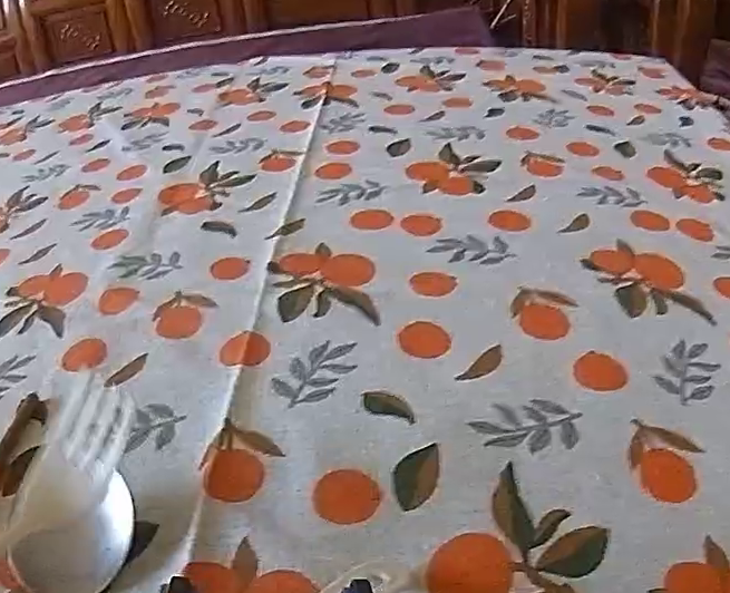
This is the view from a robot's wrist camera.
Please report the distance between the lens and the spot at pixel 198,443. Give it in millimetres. 224 mm
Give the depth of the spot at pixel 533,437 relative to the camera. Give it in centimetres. 21.8 cm
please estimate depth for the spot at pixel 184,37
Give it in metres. 1.198 m
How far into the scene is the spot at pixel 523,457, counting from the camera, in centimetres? 21.1 cm
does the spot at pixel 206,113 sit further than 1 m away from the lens No
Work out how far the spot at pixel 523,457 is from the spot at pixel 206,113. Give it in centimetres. 38.0 cm
